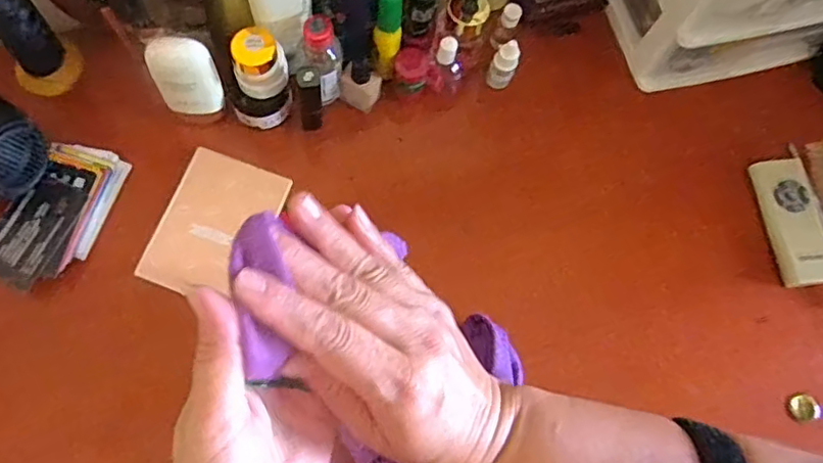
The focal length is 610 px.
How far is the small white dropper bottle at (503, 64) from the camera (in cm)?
52.2
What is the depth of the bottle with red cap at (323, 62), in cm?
49.9
